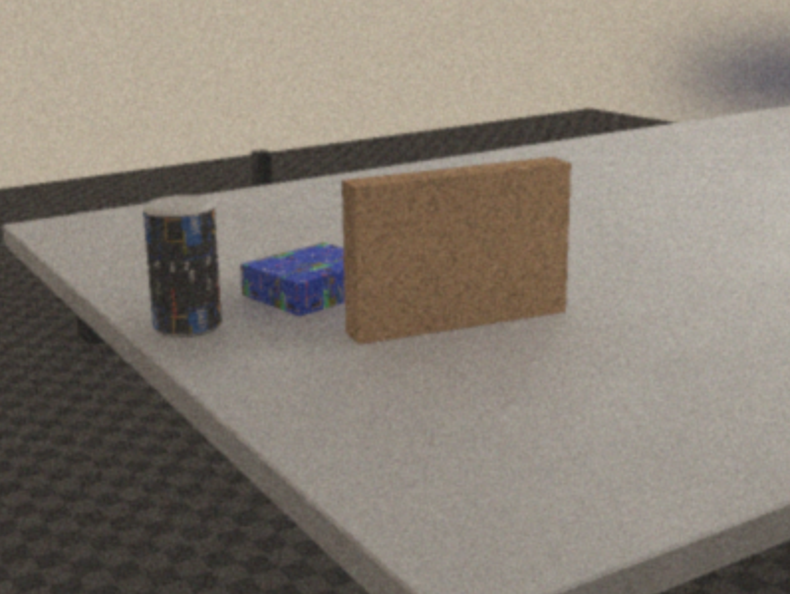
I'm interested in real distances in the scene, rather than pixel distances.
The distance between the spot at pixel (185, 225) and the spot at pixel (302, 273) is 6 in.
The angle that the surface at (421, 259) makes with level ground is 90°.
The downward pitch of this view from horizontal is 19°.
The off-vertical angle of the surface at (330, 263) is 89°.
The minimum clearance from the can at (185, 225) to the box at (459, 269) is 5 in.
